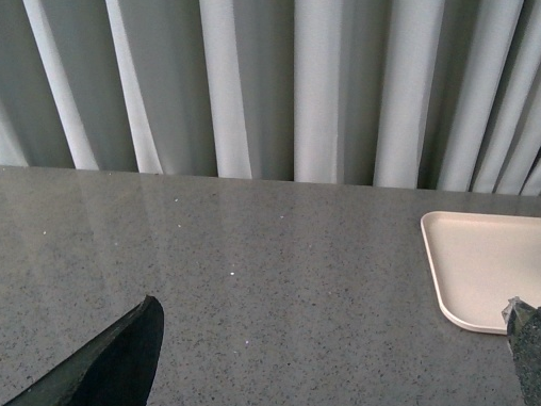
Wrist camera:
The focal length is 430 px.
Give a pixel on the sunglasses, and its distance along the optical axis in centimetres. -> I can't tell, because I don't see any sunglasses.
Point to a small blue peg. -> I can't spot any small blue peg.
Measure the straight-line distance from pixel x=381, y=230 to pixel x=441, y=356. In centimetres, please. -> 21.7 centimetres
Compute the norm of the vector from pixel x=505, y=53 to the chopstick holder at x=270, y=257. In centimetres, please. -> I'd need a view that shows the chopstick holder, and this one doesn't.
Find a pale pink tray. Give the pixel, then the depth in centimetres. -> x=486, y=271, 48.2 centimetres
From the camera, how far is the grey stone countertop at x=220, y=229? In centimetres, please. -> 57.4 centimetres
